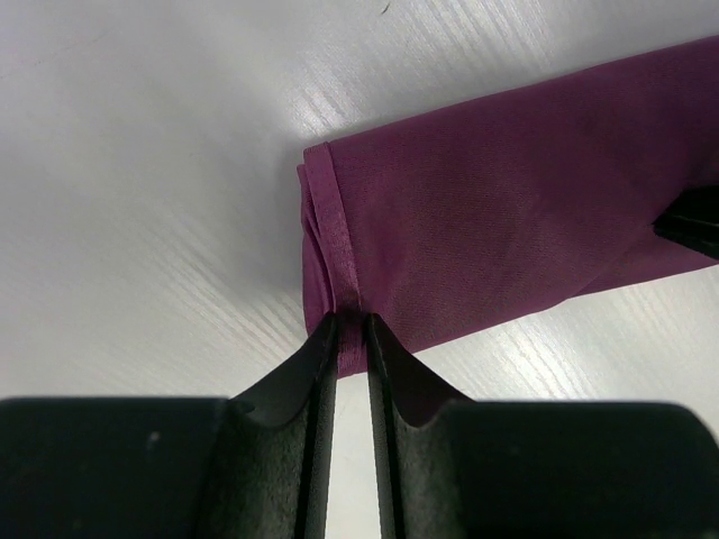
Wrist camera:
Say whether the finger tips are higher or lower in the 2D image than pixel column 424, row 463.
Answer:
higher
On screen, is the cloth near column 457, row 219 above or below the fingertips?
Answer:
above
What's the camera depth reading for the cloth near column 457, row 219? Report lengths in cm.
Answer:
15.0 centimeters
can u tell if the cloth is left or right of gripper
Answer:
right
